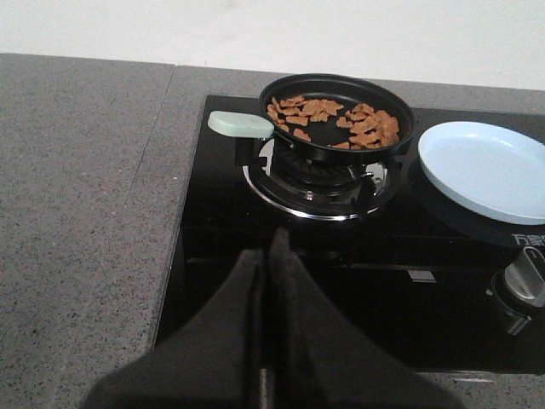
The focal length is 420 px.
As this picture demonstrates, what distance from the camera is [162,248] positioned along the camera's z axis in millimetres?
391

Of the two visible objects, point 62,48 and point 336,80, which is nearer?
point 336,80

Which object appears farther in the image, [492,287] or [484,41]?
[484,41]

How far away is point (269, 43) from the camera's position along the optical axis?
0.681 meters

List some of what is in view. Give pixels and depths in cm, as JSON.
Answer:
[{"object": "thin orange-brown meat slices", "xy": [344, 122], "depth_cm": 45.5}]

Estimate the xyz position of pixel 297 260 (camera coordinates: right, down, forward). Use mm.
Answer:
(7, 21, 115)

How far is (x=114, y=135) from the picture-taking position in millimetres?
524

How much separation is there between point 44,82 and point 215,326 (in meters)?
0.647

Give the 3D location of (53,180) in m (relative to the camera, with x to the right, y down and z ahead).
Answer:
(-0.236, -0.006, 0.452)

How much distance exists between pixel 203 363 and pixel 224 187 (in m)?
0.398

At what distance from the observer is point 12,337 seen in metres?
0.315

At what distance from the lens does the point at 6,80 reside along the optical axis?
607mm

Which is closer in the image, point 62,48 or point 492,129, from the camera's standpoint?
point 492,129

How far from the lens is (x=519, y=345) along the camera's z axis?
338 millimetres

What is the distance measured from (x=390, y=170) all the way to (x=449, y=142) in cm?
11.3

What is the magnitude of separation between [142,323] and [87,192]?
0.176m

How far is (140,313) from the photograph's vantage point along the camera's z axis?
0.338 metres

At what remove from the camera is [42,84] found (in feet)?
1.989
